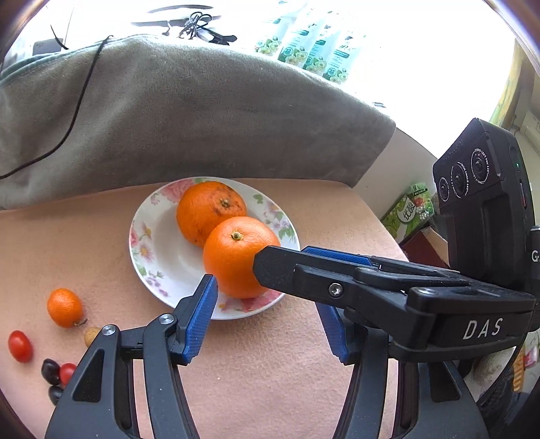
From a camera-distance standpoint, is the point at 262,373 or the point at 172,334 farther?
the point at 262,373

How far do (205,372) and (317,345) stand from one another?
0.370 ft

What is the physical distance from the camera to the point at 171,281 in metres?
0.17

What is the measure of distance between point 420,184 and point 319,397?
2.421 feet

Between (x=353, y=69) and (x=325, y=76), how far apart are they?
0.08 meters

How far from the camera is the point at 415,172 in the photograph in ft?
1.80

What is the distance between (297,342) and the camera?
180 millimetres

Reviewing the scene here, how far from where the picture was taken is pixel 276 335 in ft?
0.59

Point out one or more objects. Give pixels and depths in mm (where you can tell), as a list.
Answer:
- white floral plate (154, 250): 180 mm
- small tan fruit (92, 335)
- small mandarin (64, 307)
- black cable (80, 98)
- grey blanket (203, 111): 190 mm

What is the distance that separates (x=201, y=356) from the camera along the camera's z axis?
0.14 metres

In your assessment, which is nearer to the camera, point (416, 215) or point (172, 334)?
point (172, 334)

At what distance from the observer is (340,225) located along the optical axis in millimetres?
329

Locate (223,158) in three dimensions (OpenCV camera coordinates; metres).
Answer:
(-0.056, -0.086, 0.259)

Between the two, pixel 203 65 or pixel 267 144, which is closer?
pixel 203 65

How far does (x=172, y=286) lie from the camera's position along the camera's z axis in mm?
163

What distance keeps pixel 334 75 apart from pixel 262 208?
1.313 feet

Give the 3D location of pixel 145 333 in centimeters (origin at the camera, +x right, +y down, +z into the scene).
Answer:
(-4.7, 4.3, 6.3)

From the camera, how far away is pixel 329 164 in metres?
0.36
